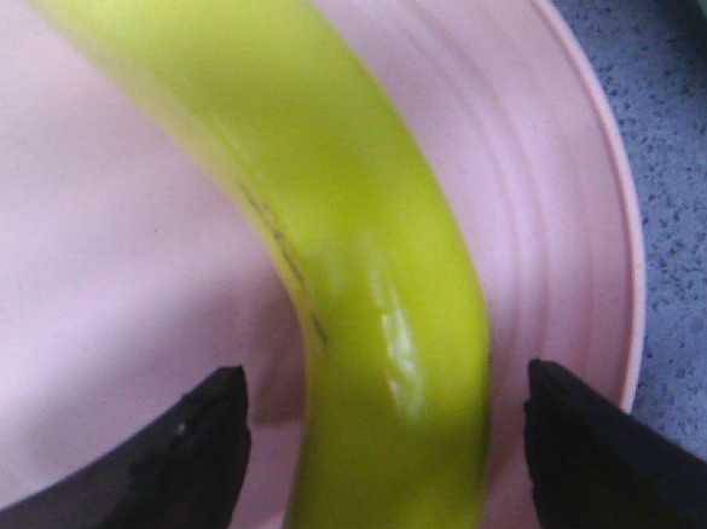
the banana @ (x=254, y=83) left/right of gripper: left
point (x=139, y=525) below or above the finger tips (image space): below
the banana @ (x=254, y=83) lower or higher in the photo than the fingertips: higher
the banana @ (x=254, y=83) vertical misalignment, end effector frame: up by 0.065 m
